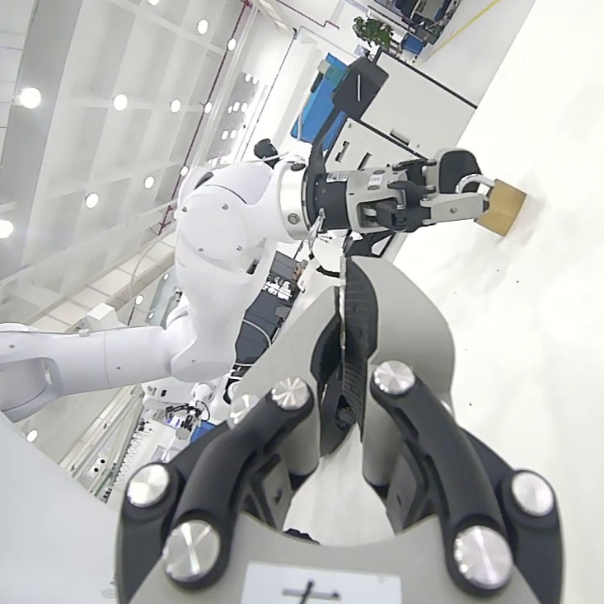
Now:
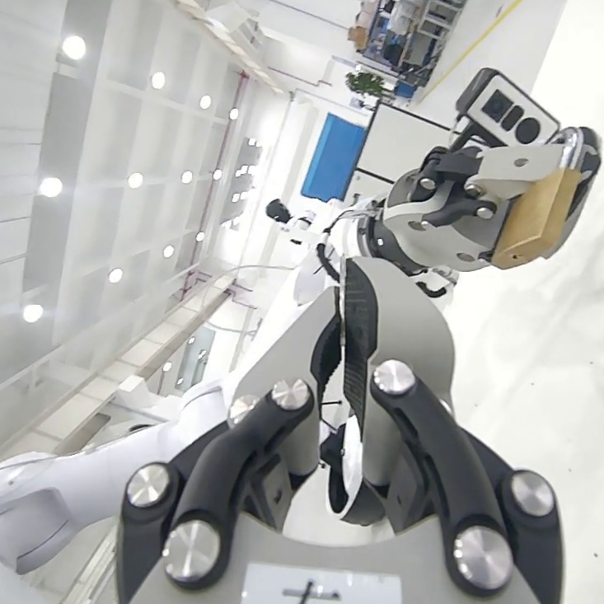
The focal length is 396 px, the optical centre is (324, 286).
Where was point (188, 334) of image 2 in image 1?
[163, 270]
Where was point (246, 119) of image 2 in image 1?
[244, 51]
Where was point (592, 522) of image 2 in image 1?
[475, 379]
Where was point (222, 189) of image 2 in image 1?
[212, 124]
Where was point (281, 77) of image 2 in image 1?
[286, 11]
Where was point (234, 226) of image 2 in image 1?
[220, 164]
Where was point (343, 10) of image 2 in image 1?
out of view
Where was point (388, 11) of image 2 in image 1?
out of view
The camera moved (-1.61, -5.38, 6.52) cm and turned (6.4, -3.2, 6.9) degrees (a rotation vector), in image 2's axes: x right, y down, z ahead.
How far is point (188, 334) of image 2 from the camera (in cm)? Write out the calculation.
In image 1: (163, 270)
Lens distortion: small
With the camera's turn undone = (163, 270) rotated by (-6.4, 3.2, -6.9) degrees = (189, 332)
Disparity in y = 332 - 334 = -2 px, too small to triangulate
Depth ≈ 714.9 cm
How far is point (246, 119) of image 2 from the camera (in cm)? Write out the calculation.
In image 1: (244, 51)
Lens distortion: small
With the camera's turn undone = (244, 51) rotated by (-6.4, 3.2, -6.9) degrees = (247, 118)
Disparity in x = 247 - 246 = 1 px, too small to triangulate
Depth ≈ 700.7 cm
